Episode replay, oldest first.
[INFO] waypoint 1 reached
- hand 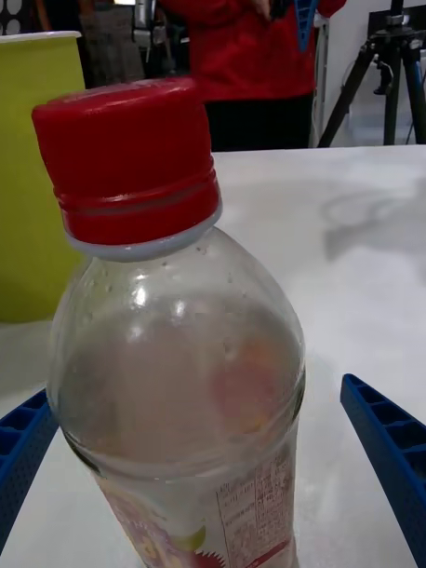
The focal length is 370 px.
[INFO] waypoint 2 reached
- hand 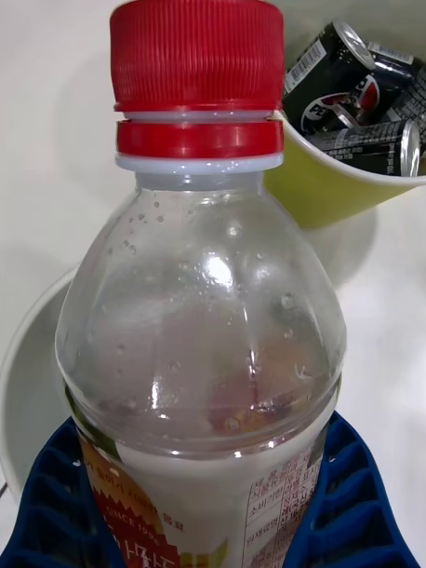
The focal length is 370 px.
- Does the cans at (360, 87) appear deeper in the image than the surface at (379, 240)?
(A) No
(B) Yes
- A
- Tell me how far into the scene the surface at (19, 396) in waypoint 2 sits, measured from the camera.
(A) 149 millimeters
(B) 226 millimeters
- B
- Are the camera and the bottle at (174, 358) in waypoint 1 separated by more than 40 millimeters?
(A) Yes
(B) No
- A
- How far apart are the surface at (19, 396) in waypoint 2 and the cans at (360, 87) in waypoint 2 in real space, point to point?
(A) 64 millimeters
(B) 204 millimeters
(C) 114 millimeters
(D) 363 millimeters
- D
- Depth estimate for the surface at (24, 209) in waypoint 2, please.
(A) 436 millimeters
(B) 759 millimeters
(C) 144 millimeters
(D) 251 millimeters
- A
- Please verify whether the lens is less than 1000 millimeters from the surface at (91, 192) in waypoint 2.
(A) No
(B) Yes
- B
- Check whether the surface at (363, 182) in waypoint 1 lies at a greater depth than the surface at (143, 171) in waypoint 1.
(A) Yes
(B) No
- A
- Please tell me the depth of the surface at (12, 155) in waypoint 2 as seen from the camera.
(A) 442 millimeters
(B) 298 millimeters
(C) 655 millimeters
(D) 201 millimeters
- A
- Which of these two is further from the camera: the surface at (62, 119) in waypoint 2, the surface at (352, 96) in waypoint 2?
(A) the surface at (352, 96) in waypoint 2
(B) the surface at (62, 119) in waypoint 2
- B
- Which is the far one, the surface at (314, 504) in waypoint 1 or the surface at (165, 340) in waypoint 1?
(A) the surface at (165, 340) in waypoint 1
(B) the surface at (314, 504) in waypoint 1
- B
